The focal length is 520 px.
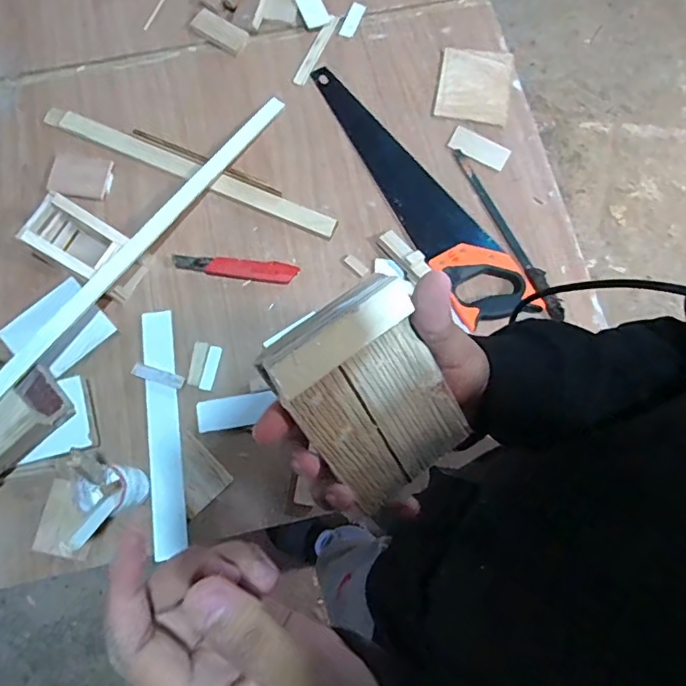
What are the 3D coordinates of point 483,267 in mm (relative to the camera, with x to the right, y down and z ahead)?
(206, -111, 754)

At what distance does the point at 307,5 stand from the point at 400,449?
2.908 feet

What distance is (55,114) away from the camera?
2.729 feet

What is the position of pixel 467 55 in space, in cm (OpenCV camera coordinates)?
(20.9, -48.5, 86.8)

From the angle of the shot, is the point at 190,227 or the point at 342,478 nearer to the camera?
the point at 342,478

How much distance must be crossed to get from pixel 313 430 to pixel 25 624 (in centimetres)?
151.3

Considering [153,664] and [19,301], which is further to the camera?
[19,301]

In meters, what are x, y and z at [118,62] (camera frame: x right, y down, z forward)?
(-0.382, -0.477, 0.876)

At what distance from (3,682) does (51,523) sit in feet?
3.246

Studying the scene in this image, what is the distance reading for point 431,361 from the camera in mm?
276

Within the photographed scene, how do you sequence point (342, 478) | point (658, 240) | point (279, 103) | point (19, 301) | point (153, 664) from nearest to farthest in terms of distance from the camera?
1. point (153, 664)
2. point (342, 478)
3. point (19, 301)
4. point (279, 103)
5. point (658, 240)

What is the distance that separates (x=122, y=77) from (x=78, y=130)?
0.123 m

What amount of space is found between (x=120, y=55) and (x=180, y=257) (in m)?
0.413

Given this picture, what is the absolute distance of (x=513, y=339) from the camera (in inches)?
14.17

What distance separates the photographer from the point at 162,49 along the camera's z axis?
0.885m

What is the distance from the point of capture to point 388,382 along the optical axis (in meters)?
0.268

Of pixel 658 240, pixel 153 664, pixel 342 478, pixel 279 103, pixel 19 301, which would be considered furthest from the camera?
pixel 658 240

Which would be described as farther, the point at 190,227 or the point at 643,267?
the point at 643,267

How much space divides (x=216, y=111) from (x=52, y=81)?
0.927 feet

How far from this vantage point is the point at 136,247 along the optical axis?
0.736 m

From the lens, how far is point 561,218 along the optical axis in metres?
0.799

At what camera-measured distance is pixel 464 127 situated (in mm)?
829

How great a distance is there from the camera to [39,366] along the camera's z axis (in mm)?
663
